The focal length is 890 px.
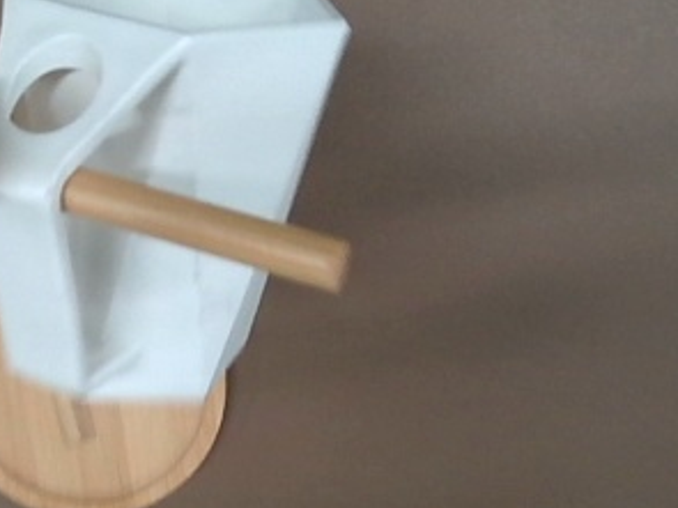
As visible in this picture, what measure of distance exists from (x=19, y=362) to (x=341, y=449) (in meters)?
0.286

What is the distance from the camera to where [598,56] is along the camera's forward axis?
46.7 cm

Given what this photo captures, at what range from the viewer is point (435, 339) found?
467mm

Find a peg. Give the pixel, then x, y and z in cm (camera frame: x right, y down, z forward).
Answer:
(201, 224), at (-2.5, -0.5, 16.1)

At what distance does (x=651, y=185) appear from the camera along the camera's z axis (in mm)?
480

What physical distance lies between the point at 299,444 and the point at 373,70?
193mm

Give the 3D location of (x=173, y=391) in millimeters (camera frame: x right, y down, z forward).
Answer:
(-40, 33, 212)

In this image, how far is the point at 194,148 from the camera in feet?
0.583

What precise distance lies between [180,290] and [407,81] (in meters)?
0.280

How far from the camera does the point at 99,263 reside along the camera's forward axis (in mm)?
182

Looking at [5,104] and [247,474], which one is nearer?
[5,104]

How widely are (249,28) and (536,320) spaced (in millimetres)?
334

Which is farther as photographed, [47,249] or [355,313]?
[355,313]

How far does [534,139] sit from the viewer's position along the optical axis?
46.5cm

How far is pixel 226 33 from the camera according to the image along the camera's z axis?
173 mm

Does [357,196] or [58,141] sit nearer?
[58,141]

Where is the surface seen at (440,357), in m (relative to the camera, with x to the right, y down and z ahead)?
(0.051, 0.053, 0.468)

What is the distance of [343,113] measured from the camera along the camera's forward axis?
0.445 m
